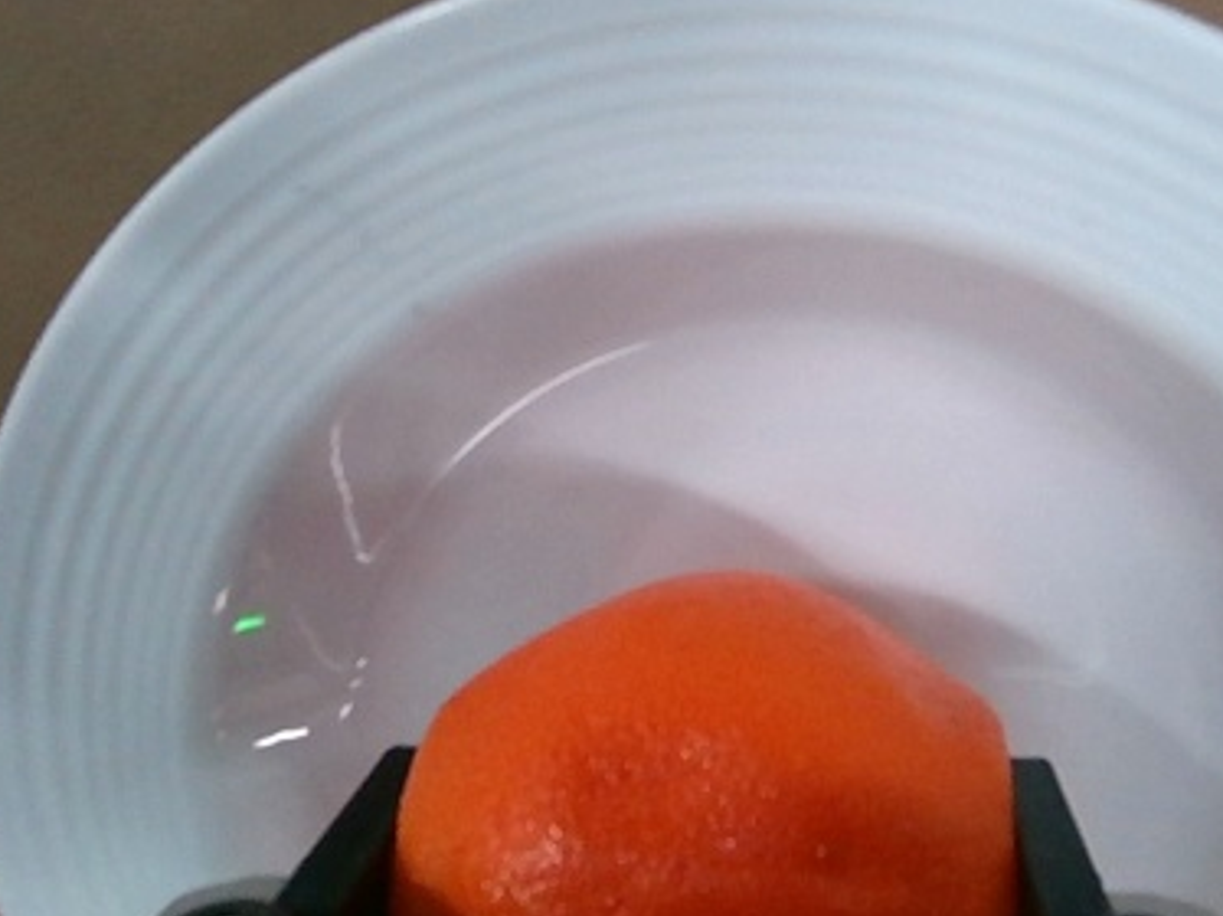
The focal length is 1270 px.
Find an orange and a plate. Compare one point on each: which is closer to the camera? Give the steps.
Orange: pixel (704, 907), depth ≈ 11.8 cm
Plate: pixel (930, 279), depth ≈ 15.8 cm
Comparison: 11.8 < 15.8
Closer to the camera: orange
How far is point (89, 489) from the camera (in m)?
0.156
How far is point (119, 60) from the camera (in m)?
0.174
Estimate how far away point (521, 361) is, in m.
0.168
